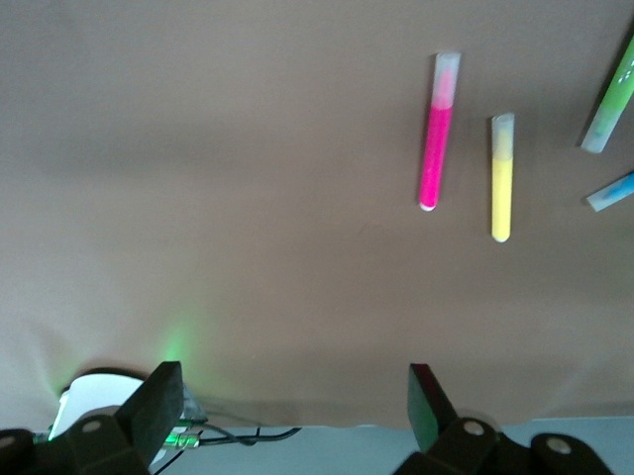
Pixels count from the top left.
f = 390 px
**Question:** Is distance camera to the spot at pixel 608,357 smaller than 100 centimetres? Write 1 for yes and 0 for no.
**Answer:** 1

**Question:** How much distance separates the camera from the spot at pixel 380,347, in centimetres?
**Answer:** Approximately 52.7 centimetres.

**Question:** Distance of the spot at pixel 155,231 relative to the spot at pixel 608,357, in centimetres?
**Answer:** 62.4 centimetres or so.

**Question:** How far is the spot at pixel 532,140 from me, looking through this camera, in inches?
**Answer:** I'd say 12.1 inches.

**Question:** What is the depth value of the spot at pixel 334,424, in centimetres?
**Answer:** 71.9 centimetres or so.

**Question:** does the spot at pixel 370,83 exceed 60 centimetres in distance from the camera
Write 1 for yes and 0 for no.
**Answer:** 0

